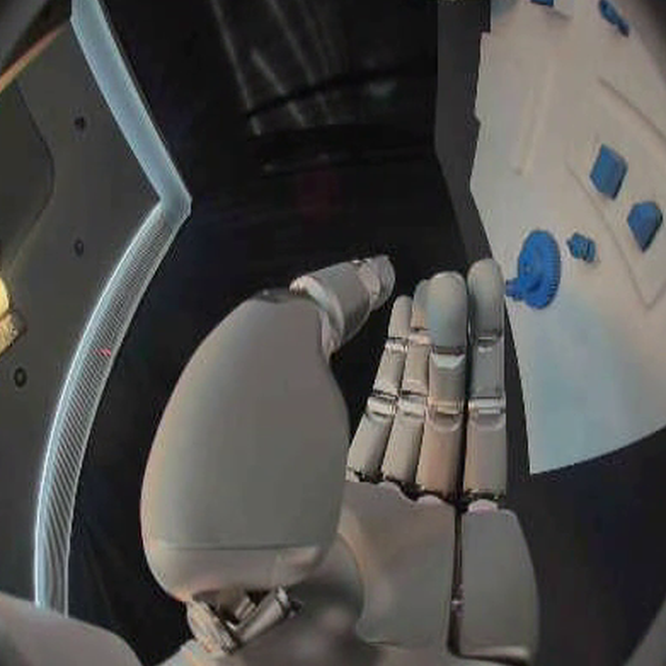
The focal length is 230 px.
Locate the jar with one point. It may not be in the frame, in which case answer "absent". absent
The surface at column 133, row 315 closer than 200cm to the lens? yes
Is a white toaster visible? no
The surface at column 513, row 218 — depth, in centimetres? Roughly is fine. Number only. 20
